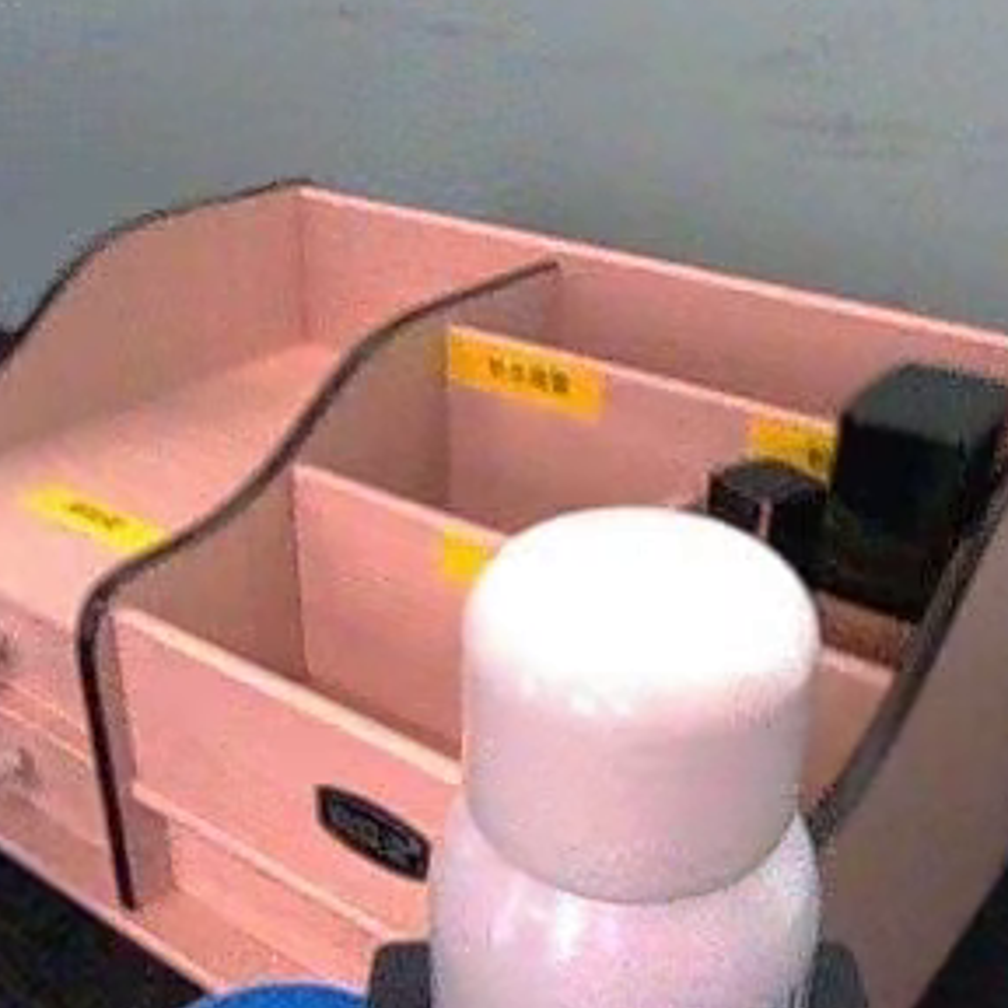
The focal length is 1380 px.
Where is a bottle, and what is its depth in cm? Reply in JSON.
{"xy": [621, 866], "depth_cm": 12.2}
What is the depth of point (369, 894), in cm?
28.4
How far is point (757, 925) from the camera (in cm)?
12.8
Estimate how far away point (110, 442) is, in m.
0.404
